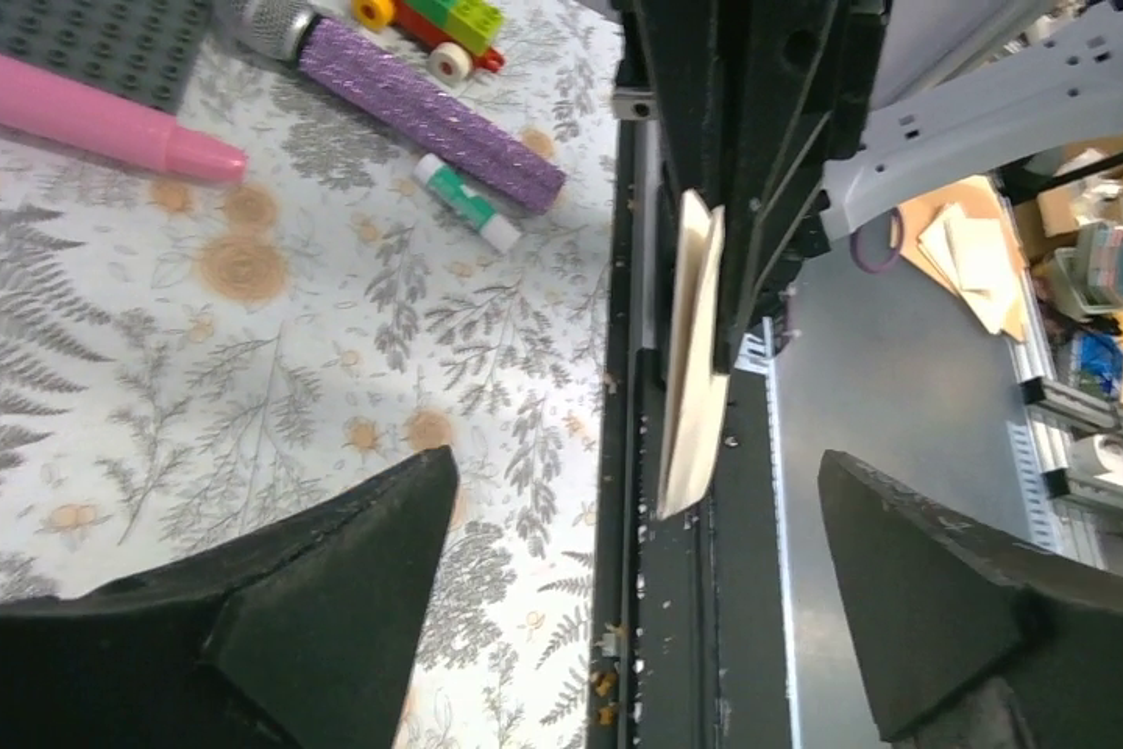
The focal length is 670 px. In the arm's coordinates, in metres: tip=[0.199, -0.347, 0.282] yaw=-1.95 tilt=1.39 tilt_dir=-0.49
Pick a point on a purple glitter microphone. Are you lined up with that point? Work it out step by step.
Purple glitter microphone: pixel (286, 31)
Spot straight below the gripper: (393, 621)
Offset right in the picture ≈ -0.131 m
Offset up in the picture ≈ 0.332 m
Picture right, in the arm's axes = (cos(yaw), sin(yaw)) = (cos(-1.95), sin(-1.95)) = (-0.370, -0.929)
Picture up, in the arm's axes = (-sin(yaw), cos(yaw)) = (0.929, -0.370)
Move = offset right × picture right + offset up × picture up = -0.131 × (-0.370, -0.929) + 0.332 × (0.929, -0.370) = (0.357, -0.001) m
Target = tip + move = (0.199, -0.347) + (0.357, -0.001) = (0.556, -0.348) m
Distance to move = √(0.357² + (-0.001)²) = 0.357 m
Lined up (within 0.02 m)? 0.357 ≥ 0.02, so no
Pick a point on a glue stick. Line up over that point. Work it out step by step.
Glue stick: pixel (432, 172)
Spot straight below the gripper: (393, 621)
Offset right in the picture ≈ -0.027 m (measured in the arm's xy plane; from this camera angle, the point appears right of the landing spot)
Offset up in the picture ≈ 0.284 m
Picture right, in the arm's axes = (cos(yaw), sin(yaw)) = (cos(-1.95), sin(-1.95)) = (-0.370, -0.929)
Picture up, in the arm's axes = (-sin(yaw), cos(yaw)) = (0.929, -0.370)
Move = offset right × picture right + offset up × picture up = -0.027 × (-0.370, -0.929) + 0.284 × (0.929, -0.370) = (0.274, -0.080) m
Target = tip + move = (0.199, -0.347) + (0.274, -0.080) = (0.473, -0.427) m
Distance to move = √(0.274² + (-0.080)²) = 0.285 m
Lined up already (within 0.02 m)? 0.285 ≥ 0.02, so no
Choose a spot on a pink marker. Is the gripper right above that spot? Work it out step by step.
Pink marker: pixel (38, 102)
Spot straight below the gripper: (393, 621)
Offset right in the picture ≈ -0.220 m
Offset up in the picture ≈ 0.228 m
Picture right, in the arm's axes = (cos(yaw), sin(yaw)) = (cos(-1.95), sin(-1.95)) = (-0.370, -0.929)
Picture up, in the arm's axes = (-sin(yaw), cos(yaw)) = (0.929, -0.370)
Move = offset right × picture right + offset up × picture up = -0.220 × (-0.370, -0.929) + 0.228 × (0.929, -0.370) = (0.293, 0.120) m
Target = tip + move = (0.199, -0.347) + (0.293, 0.120) = (0.492, -0.227) m
Distance to move = √(0.293² + 0.120²) = 0.317 m
Lined up (within 0.02 m)? 0.317 ≥ 0.02, so no
